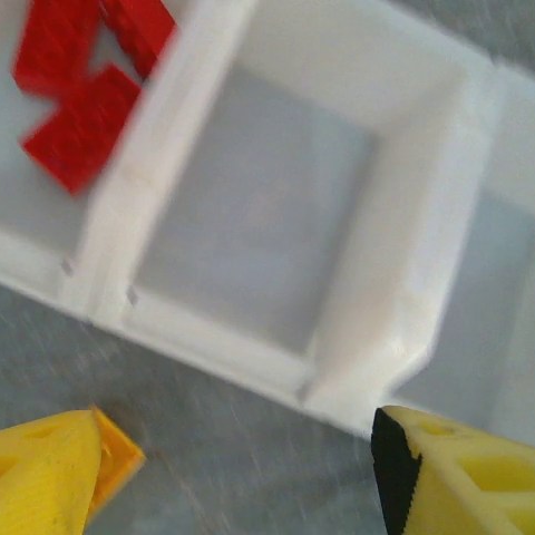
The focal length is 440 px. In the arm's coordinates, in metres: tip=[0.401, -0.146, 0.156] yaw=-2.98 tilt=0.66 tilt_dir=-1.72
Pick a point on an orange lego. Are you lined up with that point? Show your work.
Orange lego: at (116, 455)
Spot straight below the gripper: (171, 381)
Gap right in the picture ≈ -0.026 m
Gap up in the picture ≈ -0.031 m
Picture right, in the arm's axes = (cos(yaw), sin(yaw)) = (cos(-2.98), sin(-2.98)) = (-0.987, -0.161)
Picture up, in the arm's axes = (-sin(yaw), cos(yaw)) = (0.161, -0.987)
Move = gap right × picture right + gap up × picture up = -0.026 × (-0.987, -0.161) + (-0.031) × (0.161, -0.987) = (0.021, 0.035) m
Goal = tip + move = (0.401, -0.146) + (0.021, 0.035) = (0.422, -0.111) m
Distance to move = √(0.021² + 0.035²) = 0.041 m
Lined up (within 0.02 m)? 0.041 ≥ 0.02, so no
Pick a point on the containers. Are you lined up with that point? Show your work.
Containers: at (208, 334)
Spot straight below the gripper: (171, 381)
Gap right in the picture ≈ 0.013 m
Gap up in the picture ≈ 0.022 m
Picture right, in the arm's axes = (cos(yaw), sin(yaw)) = (cos(-2.98), sin(-2.98)) = (-0.987, -0.161)
Picture up, in the arm's axes = (-sin(yaw), cos(yaw)) = (0.161, -0.987)
Move = gap right × picture right + gap up × picture up = 0.013 × (-0.987, -0.161) + 0.022 × (0.161, -0.987) = (-0.009, -0.024) m
Goal = tip + move = (0.401, -0.146) + (-0.009, -0.024) = (0.392, -0.170) m
Distance to move = √((-0.009)² + (-0.024)²) = 0.026 m
Lined up (within 0.02 m)? 0.026 ≥ 0.02, so no
